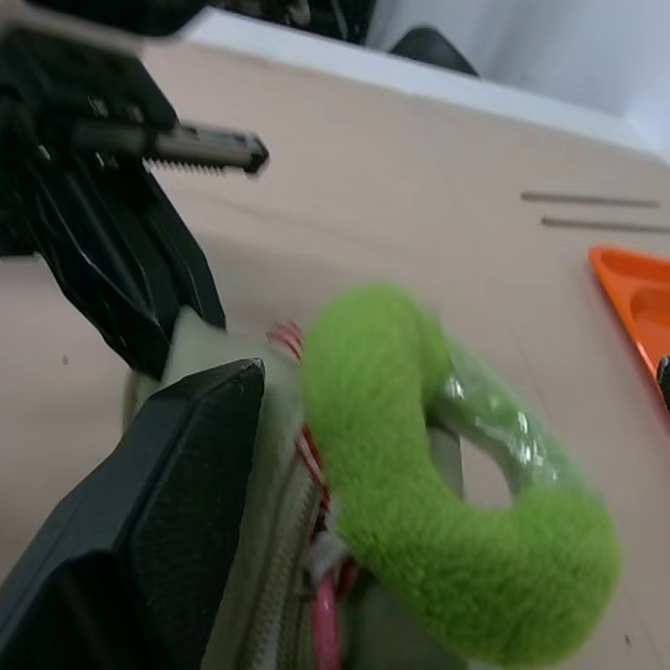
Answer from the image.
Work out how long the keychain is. ~6.4 centimeters
